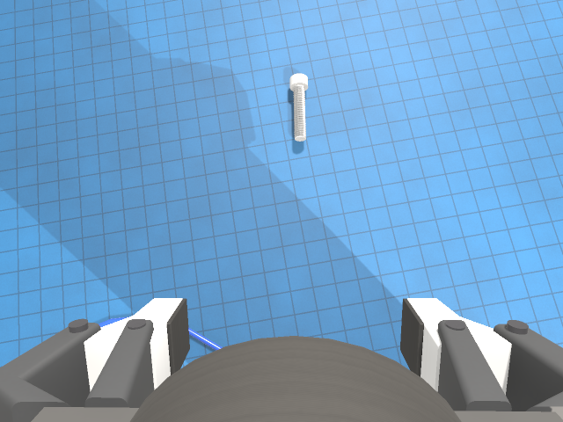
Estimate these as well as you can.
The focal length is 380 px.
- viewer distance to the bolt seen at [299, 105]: 10.0 in.
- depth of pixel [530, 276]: 9.2 in.
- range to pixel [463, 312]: 9.0 in.
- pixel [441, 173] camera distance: 9.8 in.
